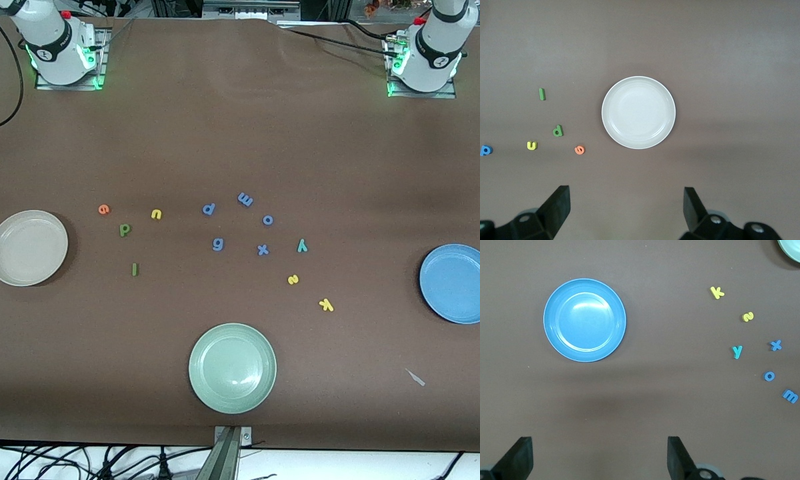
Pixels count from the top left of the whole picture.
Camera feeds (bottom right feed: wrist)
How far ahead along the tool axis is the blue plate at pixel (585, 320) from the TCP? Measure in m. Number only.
0.411
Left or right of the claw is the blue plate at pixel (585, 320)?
left
